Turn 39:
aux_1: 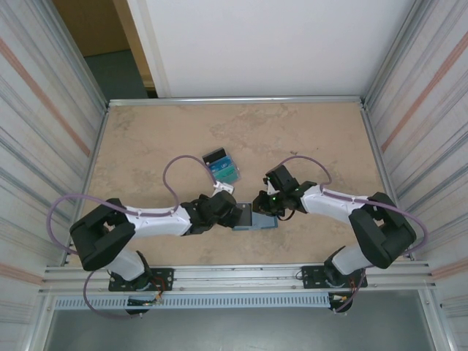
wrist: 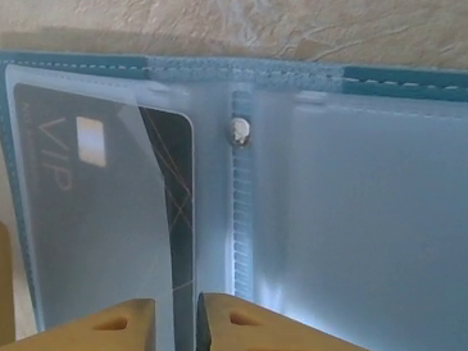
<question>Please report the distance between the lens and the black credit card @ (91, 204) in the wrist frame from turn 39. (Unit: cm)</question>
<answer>13.3 cm</answer>
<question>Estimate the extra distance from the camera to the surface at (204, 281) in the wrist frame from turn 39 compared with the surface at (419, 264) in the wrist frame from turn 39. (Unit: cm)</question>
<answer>2.5 cm</answer>
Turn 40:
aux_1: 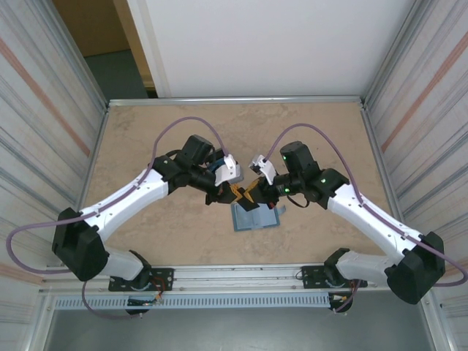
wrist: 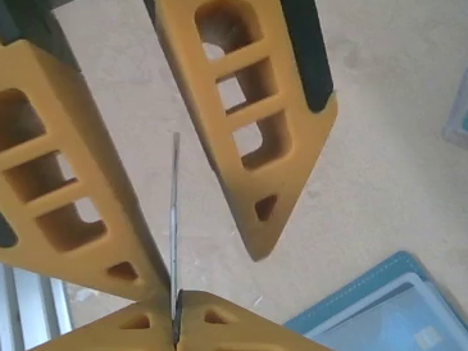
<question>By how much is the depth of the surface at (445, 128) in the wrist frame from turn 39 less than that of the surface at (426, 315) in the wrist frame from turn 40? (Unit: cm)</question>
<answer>19.3 cm</answer>
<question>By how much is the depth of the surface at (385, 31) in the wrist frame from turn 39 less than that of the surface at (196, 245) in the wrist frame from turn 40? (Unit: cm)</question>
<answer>25.0 cm</answer>
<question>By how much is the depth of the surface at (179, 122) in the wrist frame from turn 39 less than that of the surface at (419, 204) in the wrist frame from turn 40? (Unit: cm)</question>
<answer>19.9 cm</answer>
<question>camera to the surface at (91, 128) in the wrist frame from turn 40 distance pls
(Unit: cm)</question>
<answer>9.3 cm</answer>
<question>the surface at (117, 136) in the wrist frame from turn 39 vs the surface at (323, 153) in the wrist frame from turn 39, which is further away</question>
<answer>The surface at (117, 136) in the wrist frame from turn 39</answer>
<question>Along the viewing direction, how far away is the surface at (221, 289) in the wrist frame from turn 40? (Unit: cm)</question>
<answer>32.1 cm</answer>
